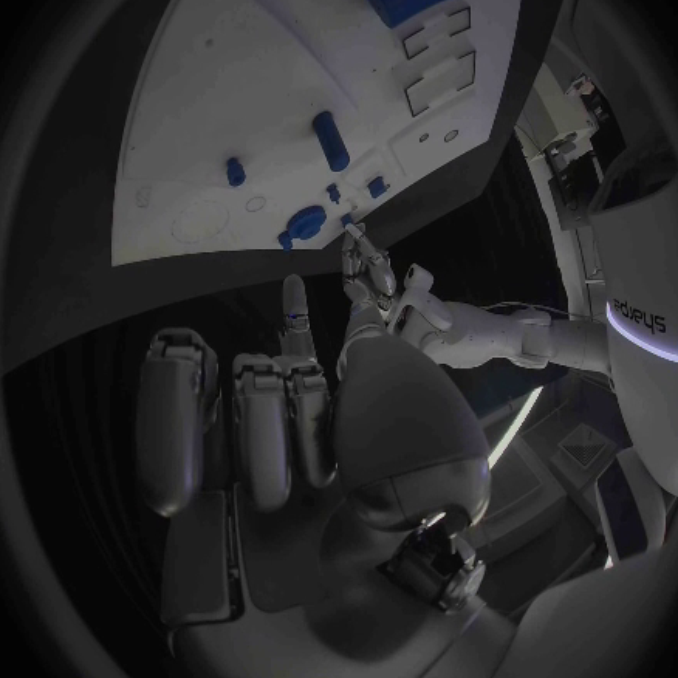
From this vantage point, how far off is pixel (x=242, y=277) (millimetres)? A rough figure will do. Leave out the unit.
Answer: 381
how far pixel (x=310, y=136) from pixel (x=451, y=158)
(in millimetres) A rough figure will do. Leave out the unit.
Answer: 276
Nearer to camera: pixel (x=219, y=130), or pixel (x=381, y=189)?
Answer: pixel (x=219, y=130)
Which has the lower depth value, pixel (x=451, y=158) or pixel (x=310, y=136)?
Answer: pixel (x=310, y=136)
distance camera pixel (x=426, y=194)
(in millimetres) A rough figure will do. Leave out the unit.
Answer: 406
